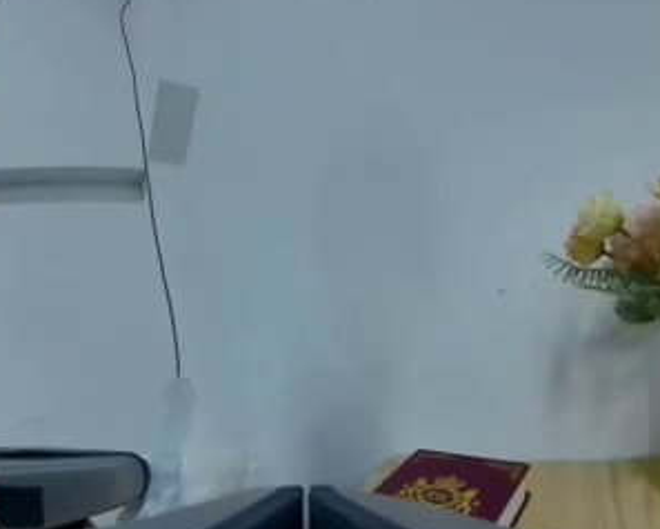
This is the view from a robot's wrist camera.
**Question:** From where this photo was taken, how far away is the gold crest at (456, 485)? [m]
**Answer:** 0.303 m

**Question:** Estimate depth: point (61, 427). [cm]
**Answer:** 46.7 cm

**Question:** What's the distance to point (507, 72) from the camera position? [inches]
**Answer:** 14.4 in

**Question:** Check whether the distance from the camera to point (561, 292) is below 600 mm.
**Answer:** Yes

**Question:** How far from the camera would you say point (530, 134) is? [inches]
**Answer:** 14.1 in

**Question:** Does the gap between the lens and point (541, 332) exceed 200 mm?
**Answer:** Yes

